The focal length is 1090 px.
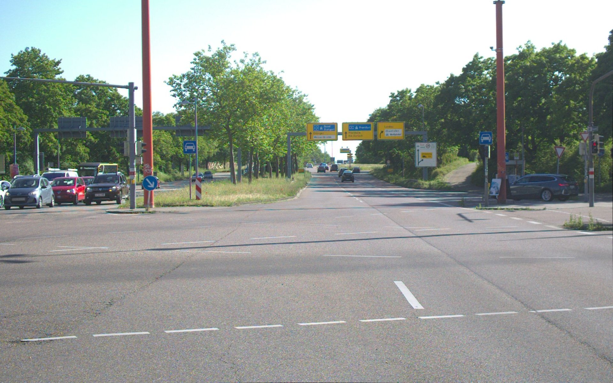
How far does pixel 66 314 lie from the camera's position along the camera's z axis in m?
12.1

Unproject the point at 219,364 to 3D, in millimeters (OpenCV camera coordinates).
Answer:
(-707, 1466, 9097)

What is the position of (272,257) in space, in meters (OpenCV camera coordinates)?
(-0.58, 1.26, 19.80)

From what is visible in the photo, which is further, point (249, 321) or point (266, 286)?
point (266, 286)

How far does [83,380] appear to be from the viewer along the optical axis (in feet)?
27.3

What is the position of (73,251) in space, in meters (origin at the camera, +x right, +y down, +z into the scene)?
(-4.50, 1.24, 21.32)

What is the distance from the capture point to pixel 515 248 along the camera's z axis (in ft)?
72.5

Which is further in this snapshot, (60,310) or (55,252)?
(55,252)

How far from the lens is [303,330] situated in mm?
10986

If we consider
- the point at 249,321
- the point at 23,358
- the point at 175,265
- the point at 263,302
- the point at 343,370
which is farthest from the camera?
the point at 175,265

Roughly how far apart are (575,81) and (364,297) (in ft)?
201

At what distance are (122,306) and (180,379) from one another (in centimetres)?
456

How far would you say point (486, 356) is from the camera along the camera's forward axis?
9472 millimetres

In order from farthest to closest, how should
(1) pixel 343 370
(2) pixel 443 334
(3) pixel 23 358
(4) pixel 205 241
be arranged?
1. (4) pixel 205 241
2. (2) pixel 443 334
3. (3) pixel 23 358
4. (1) pixel 343 370

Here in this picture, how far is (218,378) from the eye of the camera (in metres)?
8.42

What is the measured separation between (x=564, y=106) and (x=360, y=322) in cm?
6618

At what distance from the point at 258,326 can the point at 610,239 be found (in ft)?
51.5

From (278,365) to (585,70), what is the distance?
66123 mm

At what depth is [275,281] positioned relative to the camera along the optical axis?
15.6 m

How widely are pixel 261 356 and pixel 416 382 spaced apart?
5.71 ft

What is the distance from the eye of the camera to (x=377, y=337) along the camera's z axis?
1053 centimetres

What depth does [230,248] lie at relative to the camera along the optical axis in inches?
865

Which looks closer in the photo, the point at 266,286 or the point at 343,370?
the point at 343,370
